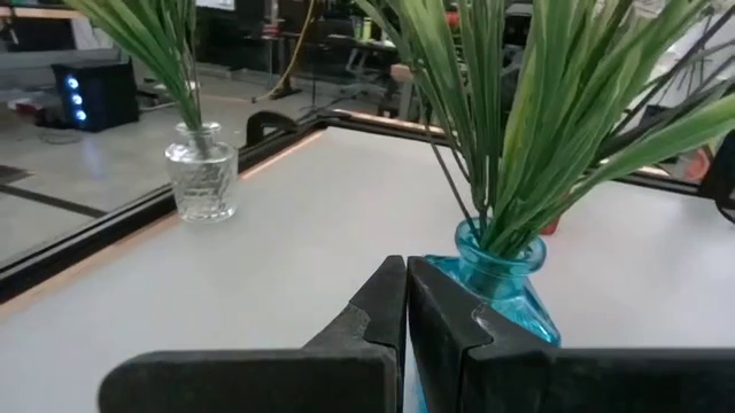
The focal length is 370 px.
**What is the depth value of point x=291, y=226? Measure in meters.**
Roughly 0.419 meters.

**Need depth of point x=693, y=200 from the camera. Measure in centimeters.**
Roughly 62.8 centimeters.

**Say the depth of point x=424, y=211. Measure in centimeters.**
Roughly 48.6 centimeters.

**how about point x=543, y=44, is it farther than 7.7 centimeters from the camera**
Yes.

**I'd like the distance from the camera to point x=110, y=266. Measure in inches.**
Roughly 12.8 inches.

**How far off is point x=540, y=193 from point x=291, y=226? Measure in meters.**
Roughly 0.312 meters.

